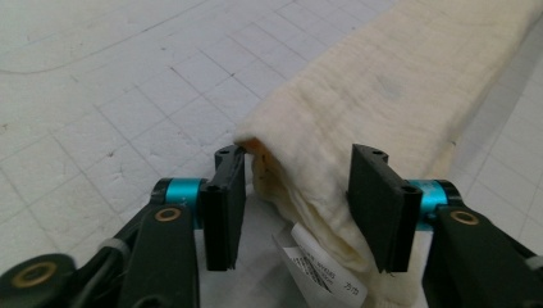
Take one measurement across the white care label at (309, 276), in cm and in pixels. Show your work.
Real span ≈ 1.4 cm
Edges: (298, 289), (329, 256)
Span in pixels = √((329 - 298)² + (289 - 256)²) = 45 px
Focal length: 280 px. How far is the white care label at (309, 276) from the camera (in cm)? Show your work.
Distance from the camera = focal length × real span / span in pixels = 280 × 1.4 / 45 = 8.7 cm
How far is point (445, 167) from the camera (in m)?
0.125
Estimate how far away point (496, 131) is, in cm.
14.5
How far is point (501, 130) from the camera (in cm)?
14.6
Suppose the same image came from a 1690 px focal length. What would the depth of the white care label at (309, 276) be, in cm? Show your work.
Distance from the camera = focal length × real span / span in pixels = 1690 × 1.4 / 45 = 52.6 cm
